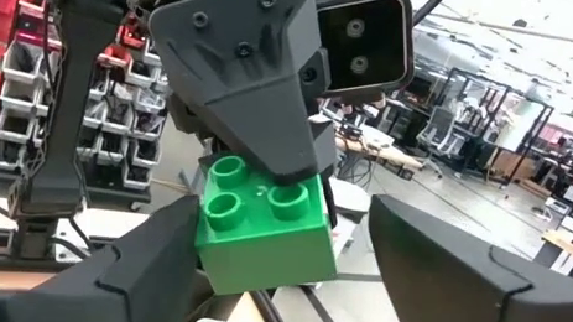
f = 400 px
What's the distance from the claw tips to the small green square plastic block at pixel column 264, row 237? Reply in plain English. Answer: Straight-line range from the fingertips to the small green square plastic block at pixel column 264, row 237: 17 mm.
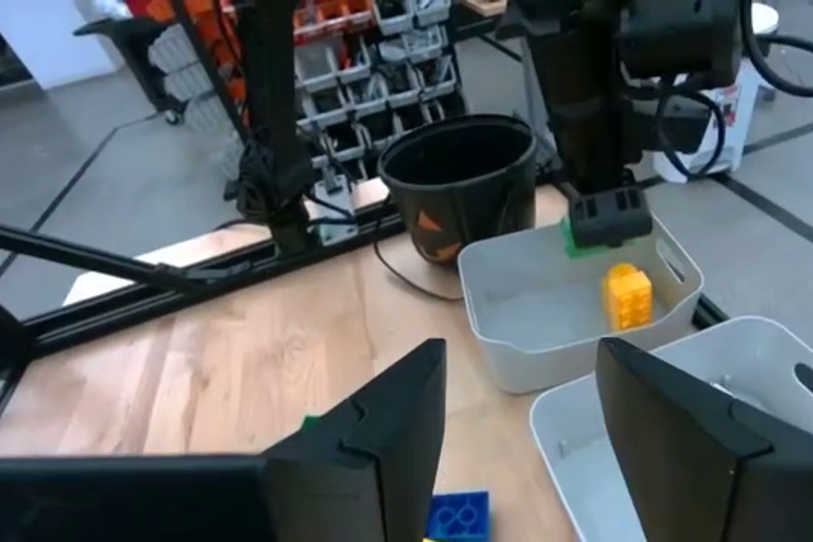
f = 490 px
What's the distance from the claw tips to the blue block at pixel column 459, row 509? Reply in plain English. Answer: Straight-line range from the fingertips to the blue block at pixel column 459, row 509: 281 mm.
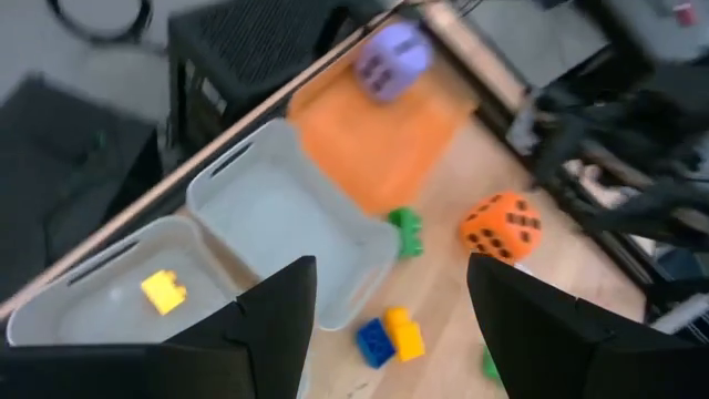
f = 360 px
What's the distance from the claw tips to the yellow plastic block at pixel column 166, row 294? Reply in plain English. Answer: Straight-line range from the fingertips to the yellow plastic block at pixel column 166, row 294: 254 mm.
